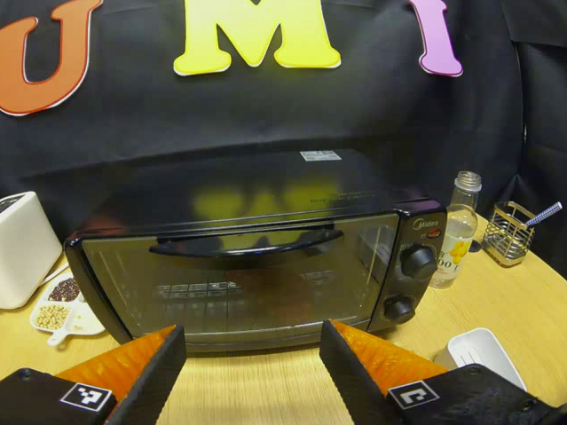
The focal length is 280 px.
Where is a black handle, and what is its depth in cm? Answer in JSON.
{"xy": [311, 243], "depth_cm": 18.1}
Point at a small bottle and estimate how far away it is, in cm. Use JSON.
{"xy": [460, 225], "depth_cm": 28.5}
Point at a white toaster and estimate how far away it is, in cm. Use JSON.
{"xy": [15, 261], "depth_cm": 31.3}
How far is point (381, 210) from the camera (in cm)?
19.4
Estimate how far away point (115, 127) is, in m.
0.449
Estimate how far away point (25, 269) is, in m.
0.331
